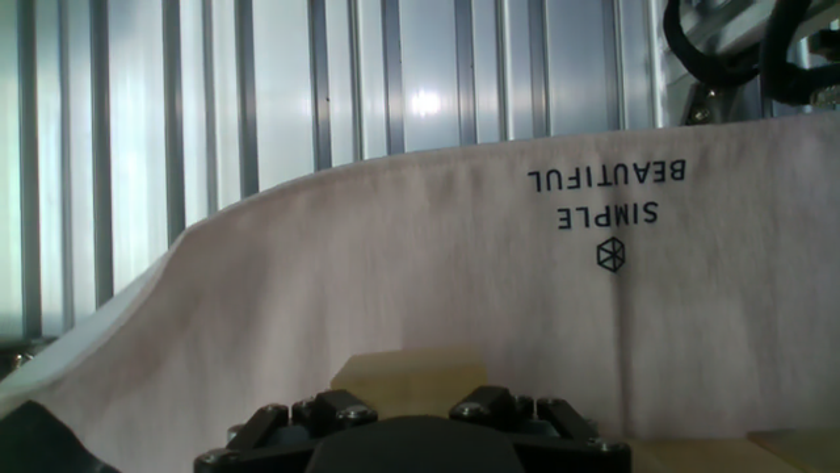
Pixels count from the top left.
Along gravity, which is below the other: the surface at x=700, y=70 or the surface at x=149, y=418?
Of the surface at x=700, y=70 and the surface at x=149, y=418, the surface at x=149, y=418 is lower.
